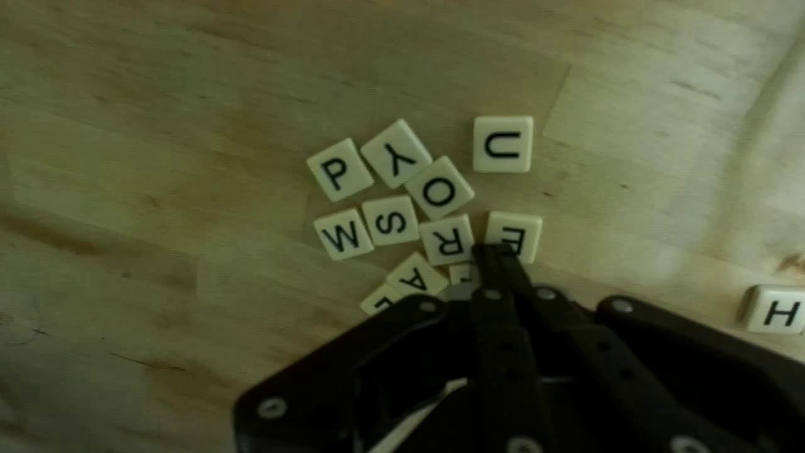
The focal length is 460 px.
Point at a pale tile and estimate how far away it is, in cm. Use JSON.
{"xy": [440, 189], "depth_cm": 16.3}
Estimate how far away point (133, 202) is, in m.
0.190
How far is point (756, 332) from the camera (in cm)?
17.7
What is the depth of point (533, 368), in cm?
9.1
